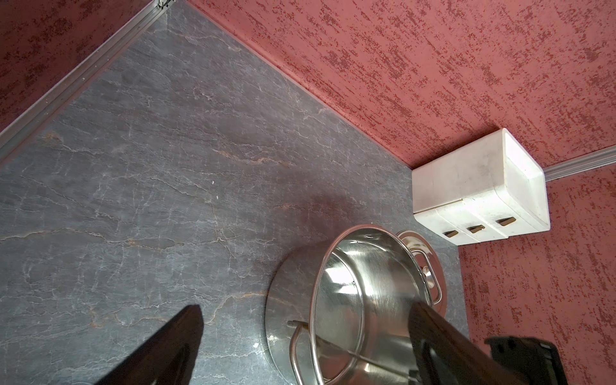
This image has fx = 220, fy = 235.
[INFO] the pot near (347, 285) approach depth from the gripper tips: 291 mm
[INFO] the pot near (347, 285) horizontal side vs hand: right
